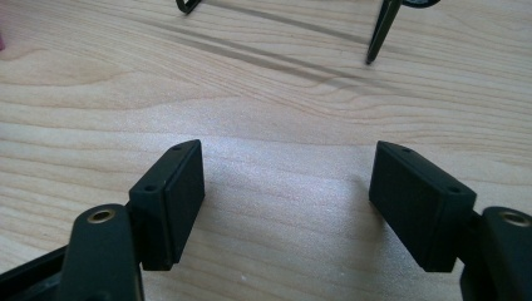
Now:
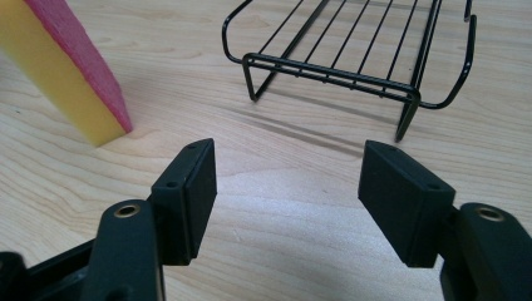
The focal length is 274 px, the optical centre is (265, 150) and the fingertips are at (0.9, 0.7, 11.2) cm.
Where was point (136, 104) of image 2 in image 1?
[12, 15]
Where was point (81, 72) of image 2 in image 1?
out of view
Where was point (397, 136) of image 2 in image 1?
[367, 57]
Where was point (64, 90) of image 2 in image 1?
out of view
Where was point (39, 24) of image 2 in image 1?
out of view
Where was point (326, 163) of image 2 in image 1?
[278, 90]
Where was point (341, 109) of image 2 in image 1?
[300, 25]
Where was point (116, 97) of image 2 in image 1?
out of view
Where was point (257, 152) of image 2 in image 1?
[186, 77]
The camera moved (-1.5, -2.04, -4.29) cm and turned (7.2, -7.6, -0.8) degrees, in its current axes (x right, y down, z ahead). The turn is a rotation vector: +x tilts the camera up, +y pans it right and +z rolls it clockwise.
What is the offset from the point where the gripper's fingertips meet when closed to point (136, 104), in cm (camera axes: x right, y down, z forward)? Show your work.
Same point in image 1: (12, 15)
Lens distortion: small
Corrected for the turn = (12, 15) rotated by (-7.2, 7.6, 0.8) degrees = (83, 64)
Disparity in x = 83 - 136 = -53 px
Pixels from centre = 83 - 265 = -182 px
Depth = (focal length * move right - pixels from centre * move ahead) / disparity = (274 * (-1.5) - (-182) * (-4.29)) / (-53) = (-411 - 780.78) / (-53) = -1191.78 / (-53) = 22.5 cm
Right of the camera = (x - centre x) * depth / focal length = (136 - 265) * 22.5 / 274 = -10.6 cm
Down from the camera = (y - centre y) * depth / focal length = (104 - 150) * 22.5 / 274 = -3.8 cm
From the fingertips = (right, down, depth) - fingertips = (-10.6, -3.8, 22.5) - (0.9, 0.7, 11.2) = (-11.5, -4.5, 11.3) cm
Between the fingers? no
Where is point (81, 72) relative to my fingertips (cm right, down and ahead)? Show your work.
Same point in image 1: out of view, so can't triangulate
Depth by eye ~ 16.1 cm
Right of the camera ~ -11.0 cm
Down from the camera ~ -4.6 cm
From the fingertips = (right, down, depth) - fingertips = (-11.0, -4.6, 16.1) - (0.9, 0.7, 11.2) = (-11.9, -5.3, 4.9) cm
Between the fingers? no
